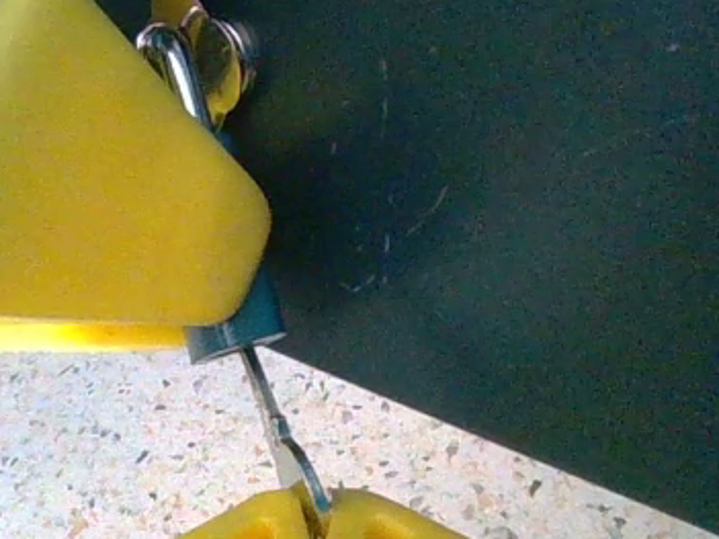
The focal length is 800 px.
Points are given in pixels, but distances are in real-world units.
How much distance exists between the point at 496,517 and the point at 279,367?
7.0 cm

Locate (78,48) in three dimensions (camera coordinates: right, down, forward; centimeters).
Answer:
(-2.5, -2.0, 6.9)

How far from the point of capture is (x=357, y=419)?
0.20 m

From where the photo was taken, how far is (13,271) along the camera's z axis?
68mm

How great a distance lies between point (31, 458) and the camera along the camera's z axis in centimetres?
23.0

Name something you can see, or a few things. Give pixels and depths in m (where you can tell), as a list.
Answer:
- key (281, 427)
- padlock (232, 337): 0.093 m

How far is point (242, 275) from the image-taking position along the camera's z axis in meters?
0.09

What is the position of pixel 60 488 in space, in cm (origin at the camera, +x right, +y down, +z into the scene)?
(-8.3, 6.1, 21.9)

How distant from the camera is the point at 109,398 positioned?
0.762 feet

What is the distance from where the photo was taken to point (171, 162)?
79mm

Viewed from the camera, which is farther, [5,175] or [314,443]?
[314,443]

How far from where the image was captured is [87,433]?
22.8 cm

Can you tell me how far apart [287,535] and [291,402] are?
12.7 centimetres

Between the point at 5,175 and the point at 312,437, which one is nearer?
the point at 5,175

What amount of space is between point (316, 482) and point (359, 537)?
0.01 meters

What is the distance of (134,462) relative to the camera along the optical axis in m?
0.22

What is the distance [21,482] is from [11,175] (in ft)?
0.61
